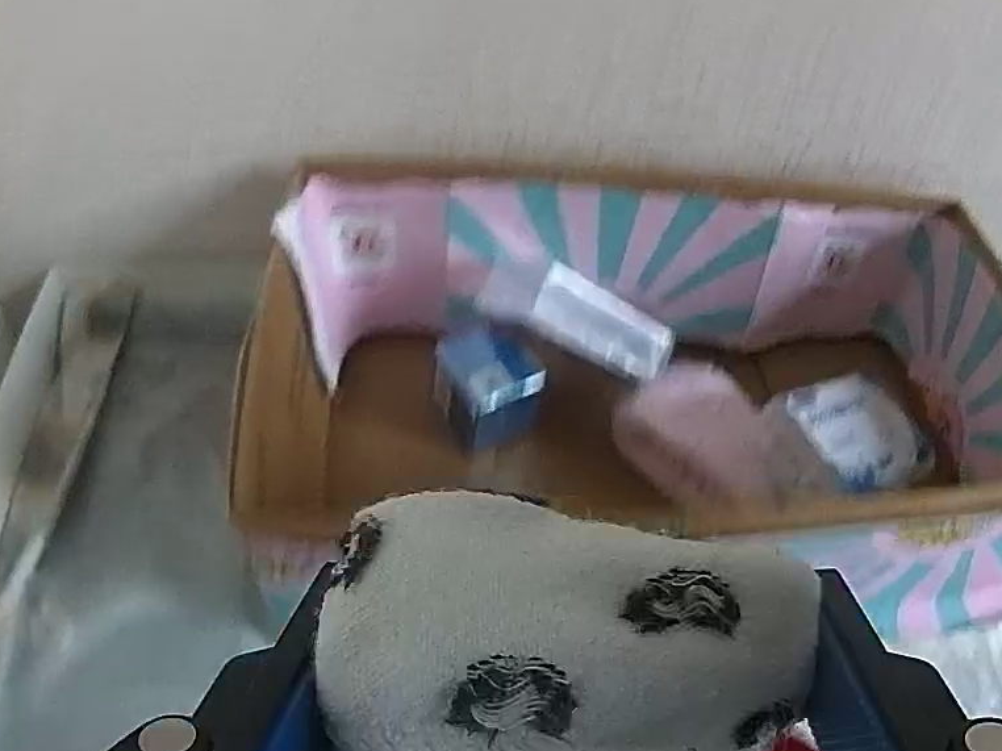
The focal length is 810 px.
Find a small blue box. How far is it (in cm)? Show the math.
Location: (491, 382)
Edge pixels: (458, 332), (519, 434)
Size in the image = √((519 - 458)² + (434 - 332)²) = 119 px
Physical size ≈ 5.9 cm
Distance from the camera = focal length · physical size / size in the image = 810 · 5.9 / 119 = 40.2 cm
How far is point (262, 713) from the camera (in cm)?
8.2
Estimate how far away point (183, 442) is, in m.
0.382
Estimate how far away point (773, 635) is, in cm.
10.2
